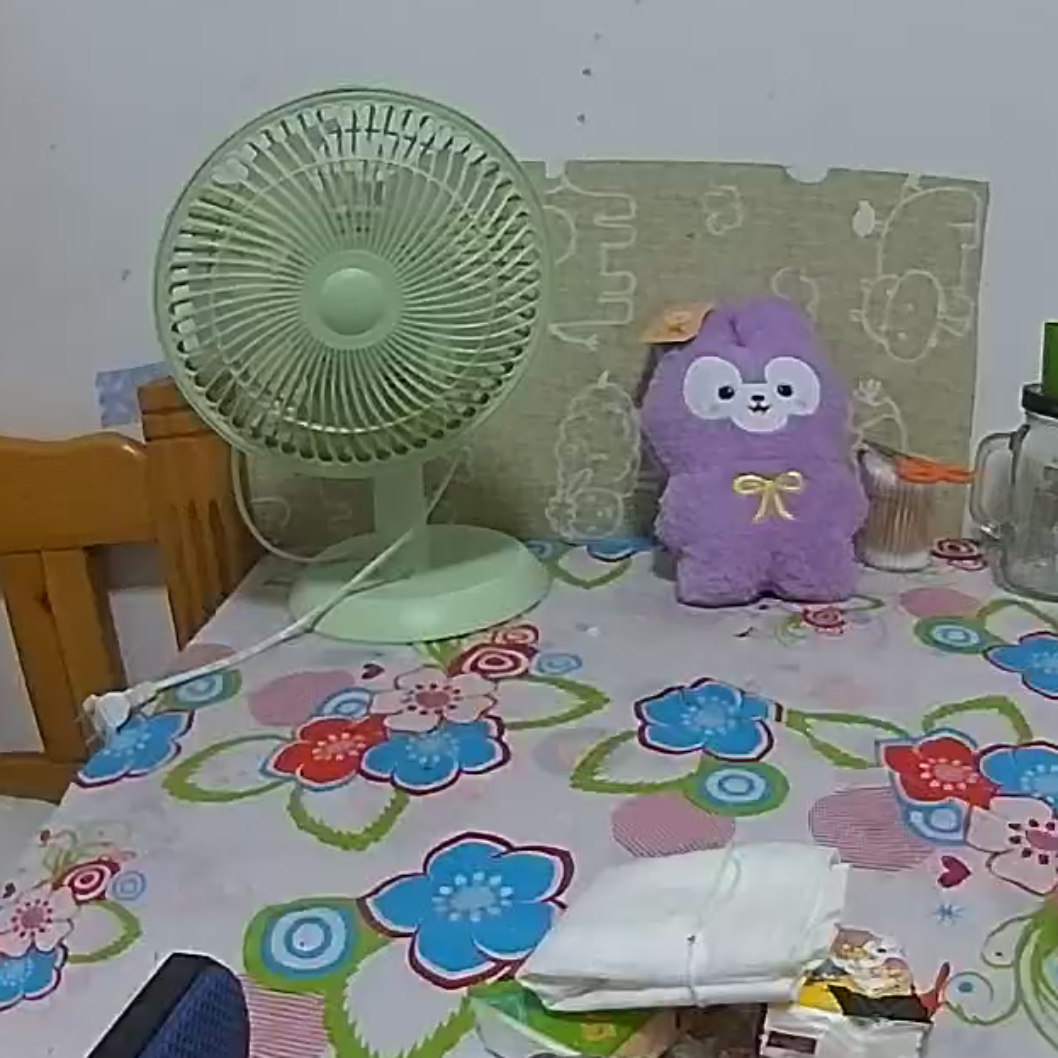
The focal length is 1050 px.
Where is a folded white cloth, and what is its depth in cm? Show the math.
Position in the image: (692, 924)
Endpoints: (547, 934), (842, 918)
Span in pixels = √((842 − 547)² + (934 − 918)²) = 295 px
Physical span ≈ 9.1 cm
Depth = focal length × physical span / span in pixels = 1050 × 9.1 / 295 = 32.4 cm
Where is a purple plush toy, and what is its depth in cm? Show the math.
Position in the image: (759, 455)
Endpoints: (661, 468), (853, 443)
Span in pixels = √((853 − 661)² + (468 − 443)²) = 194 px
Physical span ≈ 13.1 cm
Depth = focal length × physical span / span in pixels = 1050 × 13.1 / 194 = 70.9 cm
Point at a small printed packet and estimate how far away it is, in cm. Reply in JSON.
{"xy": [851, 1007], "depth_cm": 29.0}
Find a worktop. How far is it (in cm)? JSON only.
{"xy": [493, 805], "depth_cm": 46.8}
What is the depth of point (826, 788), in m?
0.48
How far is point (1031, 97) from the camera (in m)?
0.68
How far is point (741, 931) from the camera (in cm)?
29.8
